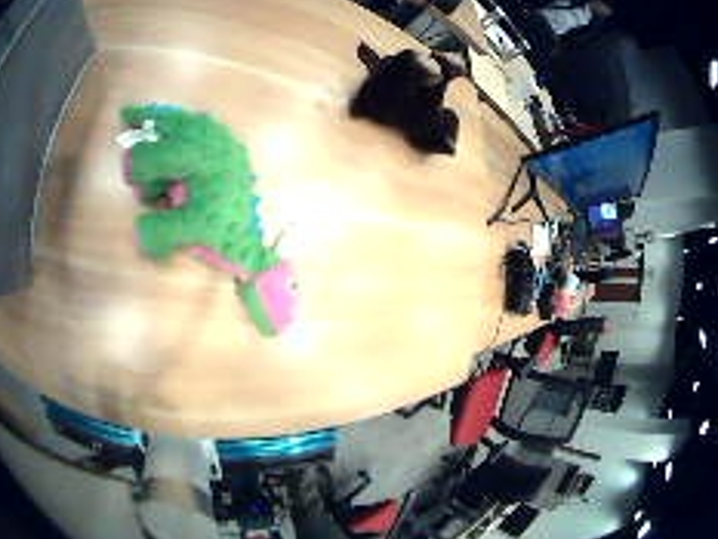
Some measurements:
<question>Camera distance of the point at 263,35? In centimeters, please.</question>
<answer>around 19.9 centimeters</answer>
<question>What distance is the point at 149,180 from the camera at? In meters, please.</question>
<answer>around 0.141 meters</answer>
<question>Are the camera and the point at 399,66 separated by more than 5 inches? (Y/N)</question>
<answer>Y</answer>
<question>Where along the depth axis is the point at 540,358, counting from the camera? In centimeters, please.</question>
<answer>around 162.8 centimeters</answer>
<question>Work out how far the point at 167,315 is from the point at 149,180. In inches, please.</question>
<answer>around 5.7 inches</answer>
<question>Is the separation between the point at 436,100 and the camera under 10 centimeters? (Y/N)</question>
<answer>N</answer>
